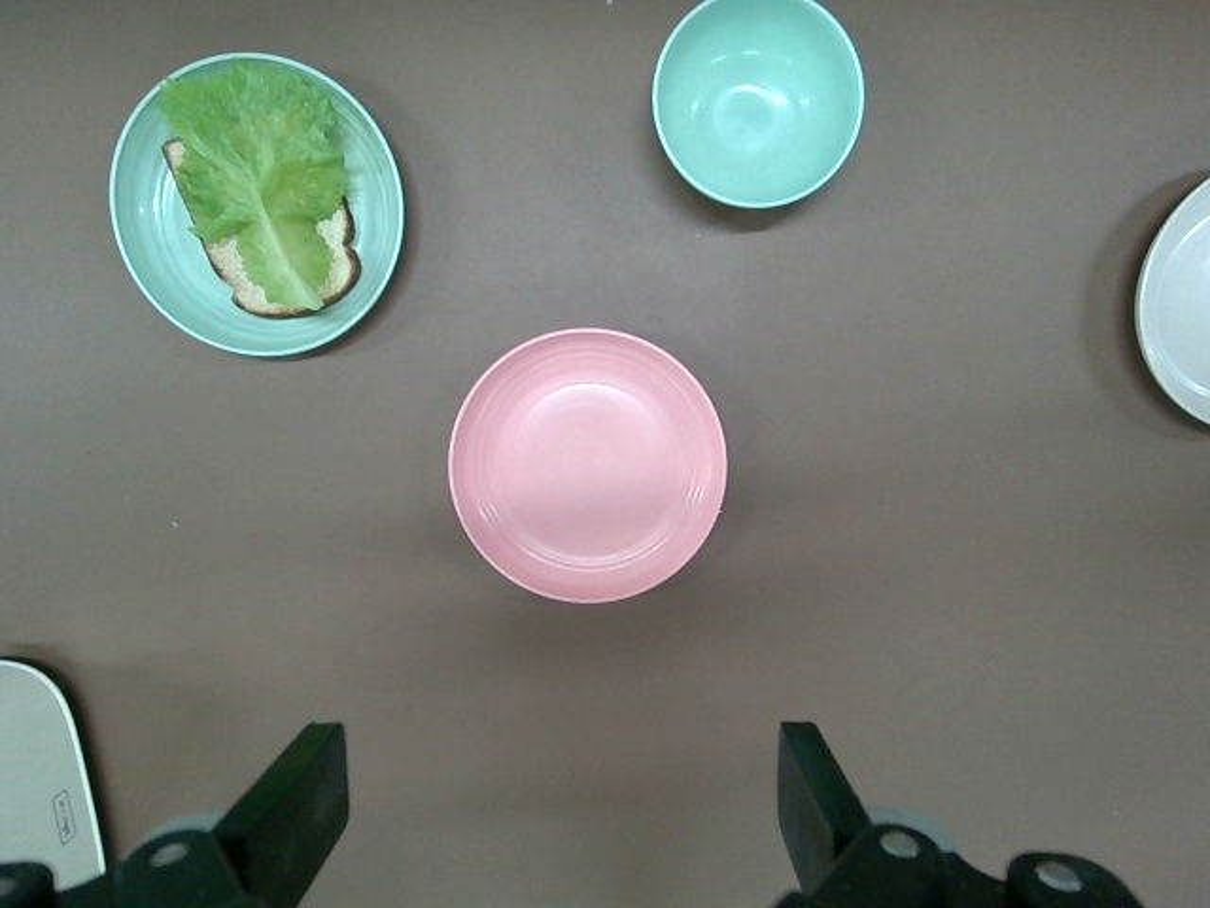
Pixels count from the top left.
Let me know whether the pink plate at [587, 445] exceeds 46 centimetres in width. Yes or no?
no

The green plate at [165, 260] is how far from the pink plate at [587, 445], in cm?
32.6 centimetres

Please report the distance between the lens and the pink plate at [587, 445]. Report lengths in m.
0.542 metres

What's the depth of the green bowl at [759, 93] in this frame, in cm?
49.9 centimetres

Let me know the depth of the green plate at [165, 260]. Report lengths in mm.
514 millimetres

